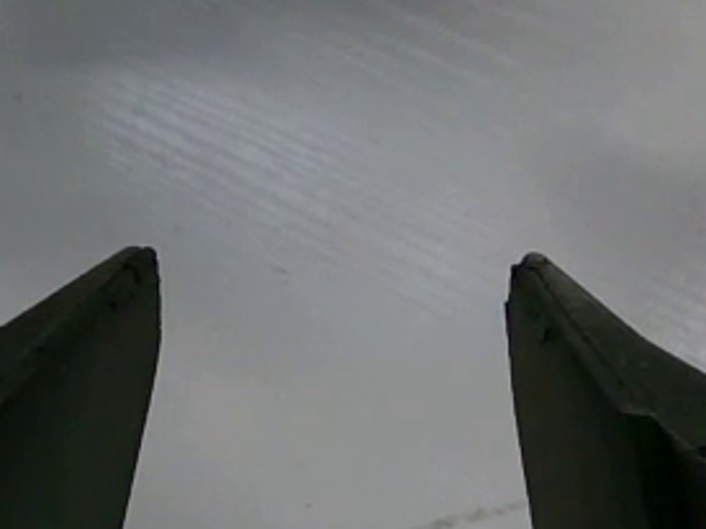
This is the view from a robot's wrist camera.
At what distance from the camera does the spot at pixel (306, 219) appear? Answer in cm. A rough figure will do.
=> Around 28 cm.
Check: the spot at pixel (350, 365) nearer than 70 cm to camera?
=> Yes.
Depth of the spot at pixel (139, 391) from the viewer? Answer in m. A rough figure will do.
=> Around 0.14 m.
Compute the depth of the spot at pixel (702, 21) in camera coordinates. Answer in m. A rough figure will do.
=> Around 0.22 m.
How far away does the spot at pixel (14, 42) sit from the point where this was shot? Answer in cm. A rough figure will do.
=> Around 30 cm.
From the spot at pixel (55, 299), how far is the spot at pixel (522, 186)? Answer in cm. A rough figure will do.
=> Around 15 cm.
